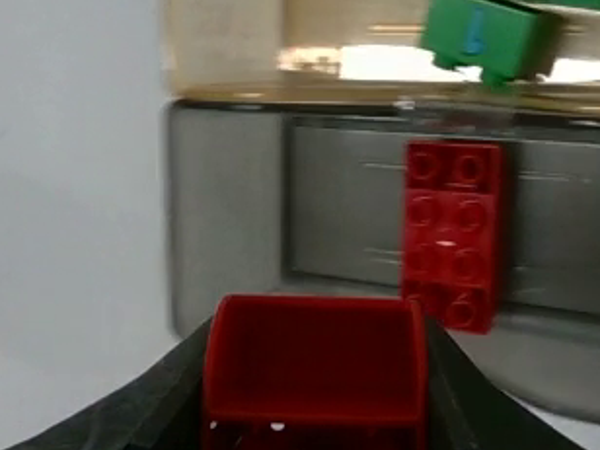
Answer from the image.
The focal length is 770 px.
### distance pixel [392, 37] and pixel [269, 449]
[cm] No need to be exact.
19

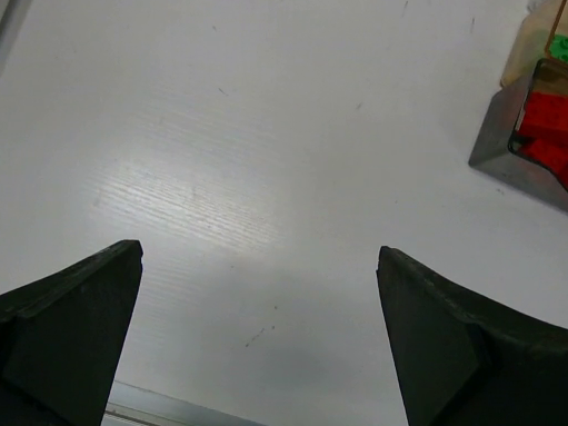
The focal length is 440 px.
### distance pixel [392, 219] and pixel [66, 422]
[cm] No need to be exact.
31

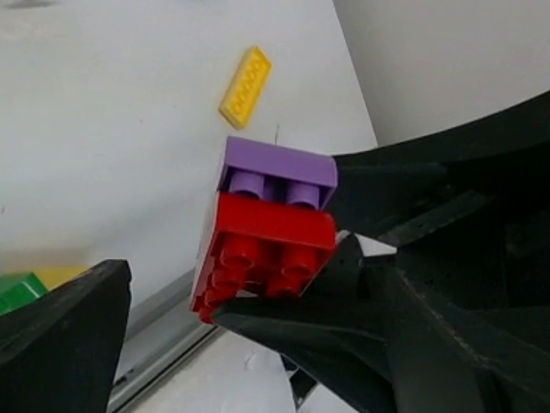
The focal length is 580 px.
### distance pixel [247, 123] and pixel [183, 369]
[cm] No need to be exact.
25

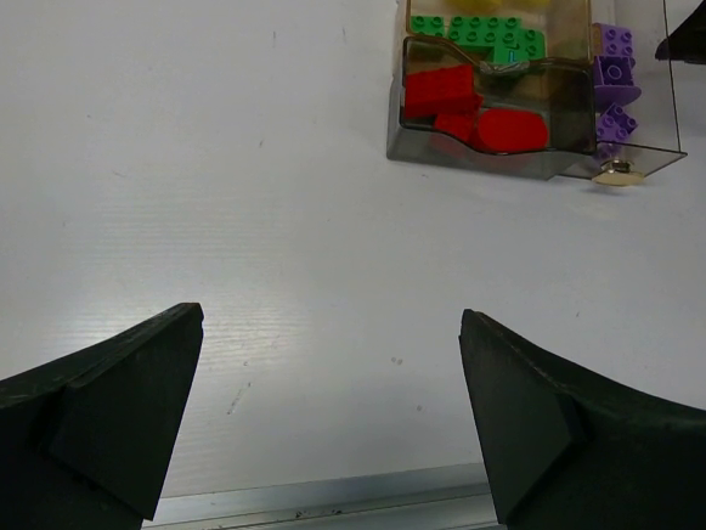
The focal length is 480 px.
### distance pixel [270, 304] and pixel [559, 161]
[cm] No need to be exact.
27

